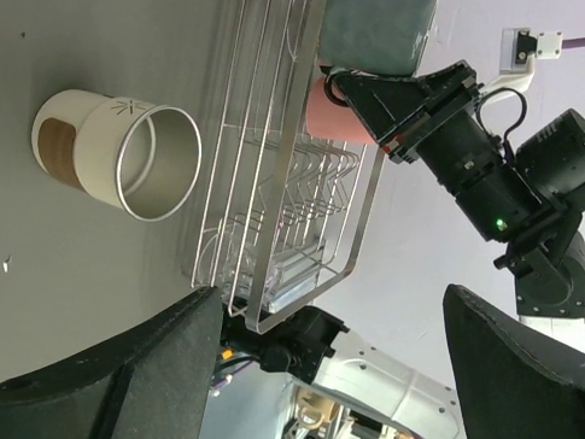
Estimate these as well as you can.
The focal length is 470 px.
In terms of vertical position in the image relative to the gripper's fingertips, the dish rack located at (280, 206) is further up.
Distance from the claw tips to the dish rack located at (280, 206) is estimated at 27.5 cm.
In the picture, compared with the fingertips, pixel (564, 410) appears lower.
